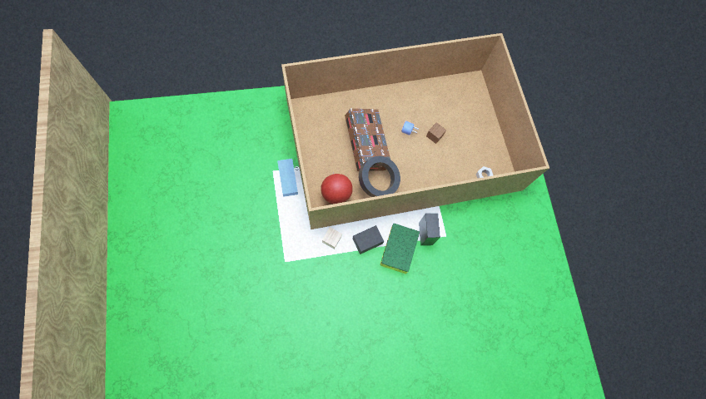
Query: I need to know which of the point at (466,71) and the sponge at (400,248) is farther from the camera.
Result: The point at (466,71).
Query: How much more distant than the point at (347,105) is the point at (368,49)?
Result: 0.8 m.
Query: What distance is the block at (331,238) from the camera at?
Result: 1.3 m.
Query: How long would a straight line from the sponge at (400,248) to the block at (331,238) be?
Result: 0.2 m.
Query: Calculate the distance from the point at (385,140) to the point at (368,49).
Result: 1.0 m.
